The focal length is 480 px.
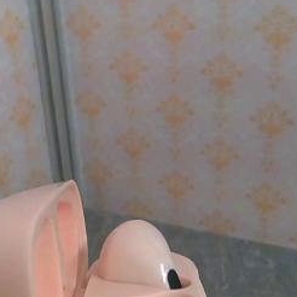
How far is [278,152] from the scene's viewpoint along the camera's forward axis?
66.8cm

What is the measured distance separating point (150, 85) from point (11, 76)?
20.1 centimetres

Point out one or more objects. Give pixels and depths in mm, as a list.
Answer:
- pink earbud [136, 253]: 79 mm

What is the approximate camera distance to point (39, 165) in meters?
0.774

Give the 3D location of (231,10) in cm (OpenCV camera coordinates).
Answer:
(10.6, -17.8, 61.8)

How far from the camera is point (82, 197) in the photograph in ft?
2.739

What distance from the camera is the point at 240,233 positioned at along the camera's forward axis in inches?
29.24

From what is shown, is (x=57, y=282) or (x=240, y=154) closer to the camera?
(x=57, y=282)

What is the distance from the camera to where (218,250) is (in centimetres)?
64.9

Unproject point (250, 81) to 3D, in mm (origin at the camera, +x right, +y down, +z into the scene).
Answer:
(137, -90, 644)

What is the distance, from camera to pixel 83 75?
742 mm

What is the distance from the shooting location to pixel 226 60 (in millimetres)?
646

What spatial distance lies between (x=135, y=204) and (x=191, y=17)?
325 millimetres

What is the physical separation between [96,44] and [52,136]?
0.564ft

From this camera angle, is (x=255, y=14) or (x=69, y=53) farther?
(x=69, y=53)

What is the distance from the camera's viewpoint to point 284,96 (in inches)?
24.94

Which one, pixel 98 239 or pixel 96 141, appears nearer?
pixel 98 239

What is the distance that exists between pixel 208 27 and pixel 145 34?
0.092m
